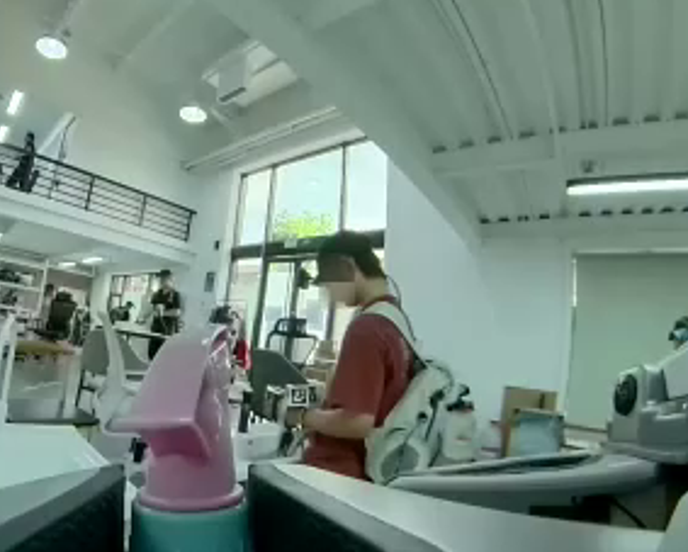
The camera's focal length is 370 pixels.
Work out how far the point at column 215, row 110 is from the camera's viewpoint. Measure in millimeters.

I'd say 6438 mm.

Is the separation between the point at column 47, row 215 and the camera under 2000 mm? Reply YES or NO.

NO

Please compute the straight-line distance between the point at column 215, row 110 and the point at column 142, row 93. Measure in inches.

Roughly 59.5 in in a straight line.

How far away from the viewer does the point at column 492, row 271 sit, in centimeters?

The depth is 488.3 cm.

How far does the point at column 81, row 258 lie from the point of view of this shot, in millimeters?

Looks like 5719 mm.

